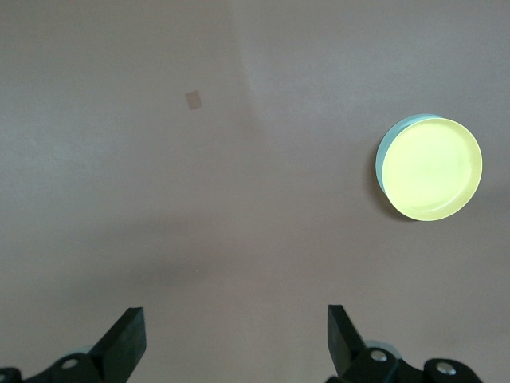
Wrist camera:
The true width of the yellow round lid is 0.186 m.
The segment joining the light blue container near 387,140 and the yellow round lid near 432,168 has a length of 0.105 m.
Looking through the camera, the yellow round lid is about 0.580 m away.
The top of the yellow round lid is 0.018 m above the table.
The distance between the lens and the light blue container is 0.567 m.
